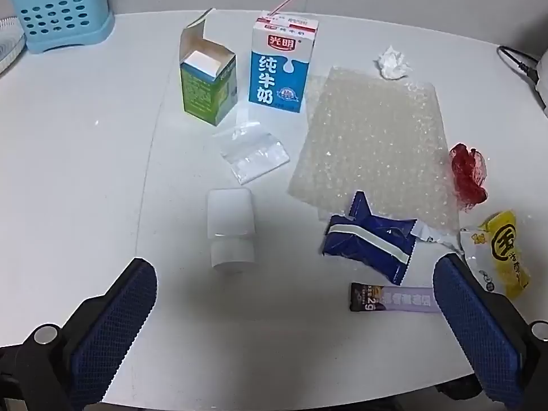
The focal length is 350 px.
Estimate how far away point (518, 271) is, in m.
0.300
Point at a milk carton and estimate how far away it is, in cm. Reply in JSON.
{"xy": [283, 37], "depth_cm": 33.4}
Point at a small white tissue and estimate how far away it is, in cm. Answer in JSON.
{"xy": [389, 63], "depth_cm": 47.3}
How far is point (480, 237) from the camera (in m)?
0.333
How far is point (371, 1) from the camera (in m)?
0.526
